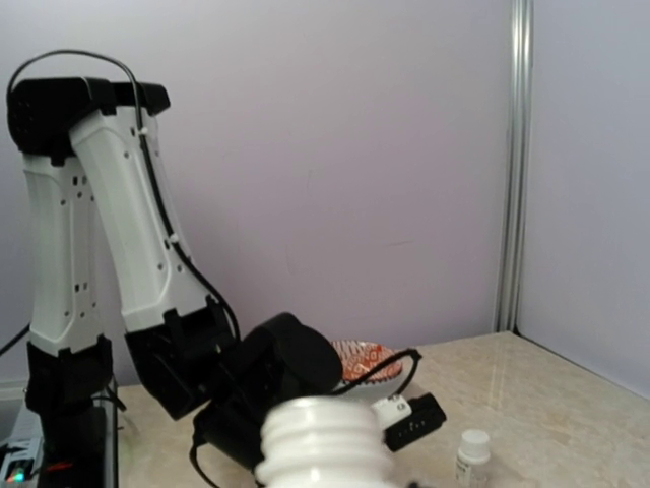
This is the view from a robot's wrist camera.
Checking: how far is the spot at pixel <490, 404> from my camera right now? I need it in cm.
approximately 67.9 centimetres
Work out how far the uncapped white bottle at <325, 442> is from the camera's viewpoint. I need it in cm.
approximately 8.2 centimetres
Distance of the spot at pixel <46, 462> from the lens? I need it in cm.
approximately 50.0 centimetres
